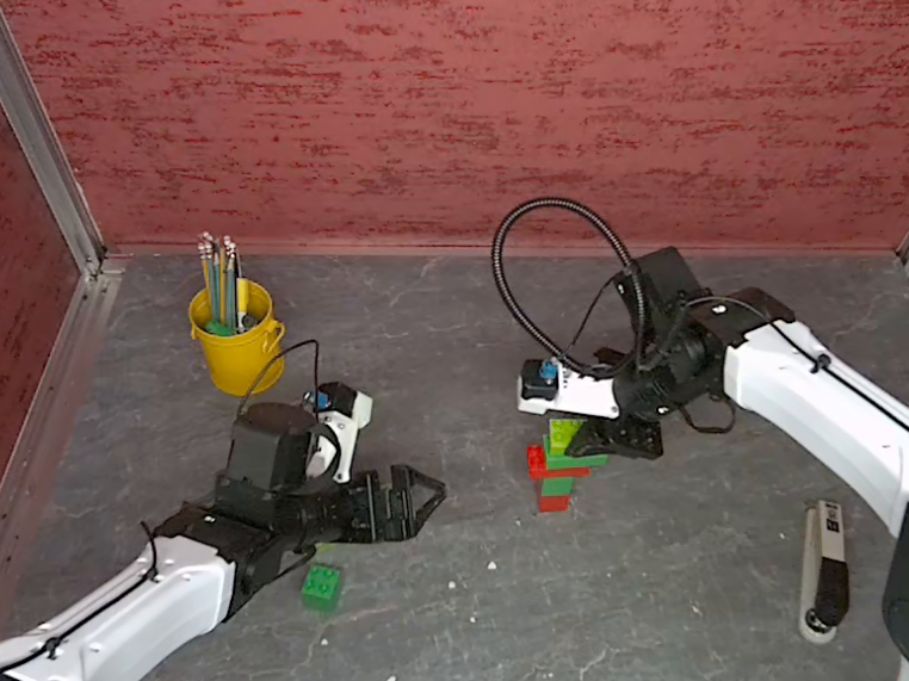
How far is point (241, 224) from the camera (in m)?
1.236
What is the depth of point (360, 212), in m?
1.210
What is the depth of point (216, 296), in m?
1.013
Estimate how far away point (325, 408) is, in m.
0.798
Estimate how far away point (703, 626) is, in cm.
90.1
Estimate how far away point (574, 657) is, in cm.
87.6
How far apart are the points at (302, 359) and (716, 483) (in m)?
0.534
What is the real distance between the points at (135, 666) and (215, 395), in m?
0.583
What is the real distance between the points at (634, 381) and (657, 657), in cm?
30.9
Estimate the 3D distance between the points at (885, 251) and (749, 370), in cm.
78.4
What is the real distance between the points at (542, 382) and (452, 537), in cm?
26.8
